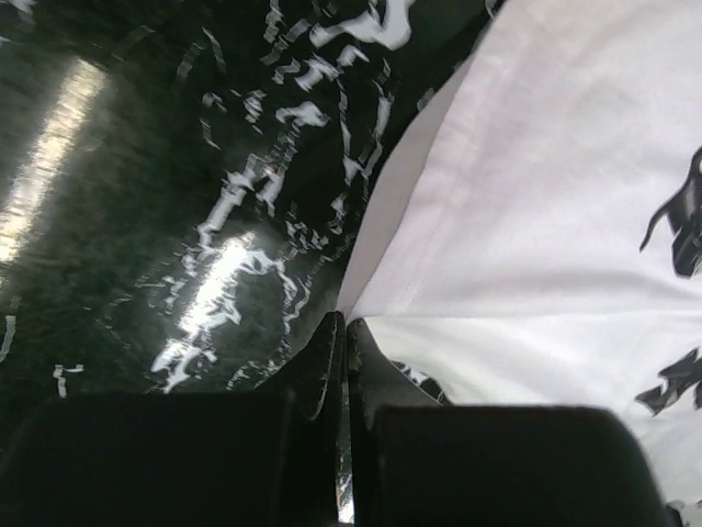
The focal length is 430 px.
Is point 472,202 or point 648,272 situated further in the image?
point 648,272

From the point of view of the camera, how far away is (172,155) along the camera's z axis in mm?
189

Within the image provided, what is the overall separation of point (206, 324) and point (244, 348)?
26 millimetres

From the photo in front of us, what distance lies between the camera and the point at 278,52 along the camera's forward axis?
0.19m

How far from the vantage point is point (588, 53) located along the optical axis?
0.817 ft

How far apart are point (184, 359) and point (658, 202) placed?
33.8 cm

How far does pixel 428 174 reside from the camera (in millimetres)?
242

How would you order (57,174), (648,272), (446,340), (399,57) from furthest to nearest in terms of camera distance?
(648,272)
(446,340)
(399,57)
(57,174)

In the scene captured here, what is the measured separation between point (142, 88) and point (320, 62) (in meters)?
0.08

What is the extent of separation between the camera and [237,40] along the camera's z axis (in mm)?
182

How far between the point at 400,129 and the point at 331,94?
0.136 feet

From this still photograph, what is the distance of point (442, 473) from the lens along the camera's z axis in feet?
0.10

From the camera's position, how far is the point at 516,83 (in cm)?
24.2

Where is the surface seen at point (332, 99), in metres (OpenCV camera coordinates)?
(-0.010, -0.081, 0.206)

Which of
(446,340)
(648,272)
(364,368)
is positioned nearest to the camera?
(364,368)

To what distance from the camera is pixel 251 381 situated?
0.25m

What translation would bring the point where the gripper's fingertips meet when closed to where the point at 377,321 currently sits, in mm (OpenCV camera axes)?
(17, 13, 109)

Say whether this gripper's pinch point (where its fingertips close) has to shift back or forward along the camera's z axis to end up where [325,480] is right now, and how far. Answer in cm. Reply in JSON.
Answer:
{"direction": "back", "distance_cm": 8.9}

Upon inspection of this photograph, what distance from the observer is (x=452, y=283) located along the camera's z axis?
0.884ft

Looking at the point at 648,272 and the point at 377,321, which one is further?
the point at 648,272

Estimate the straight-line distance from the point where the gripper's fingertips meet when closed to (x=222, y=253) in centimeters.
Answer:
9.4

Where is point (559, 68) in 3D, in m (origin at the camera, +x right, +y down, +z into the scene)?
(0.121, -0.116, 0.247)

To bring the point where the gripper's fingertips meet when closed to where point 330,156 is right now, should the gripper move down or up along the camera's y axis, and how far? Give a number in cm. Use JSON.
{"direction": "up", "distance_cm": 7.5}

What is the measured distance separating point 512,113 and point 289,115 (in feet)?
0.44

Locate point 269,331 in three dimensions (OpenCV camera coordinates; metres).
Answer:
(-0.046, 0.035, 0.238)

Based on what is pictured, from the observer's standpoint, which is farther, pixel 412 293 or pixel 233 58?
pixel 412 293

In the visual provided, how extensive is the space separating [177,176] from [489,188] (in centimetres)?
17.6
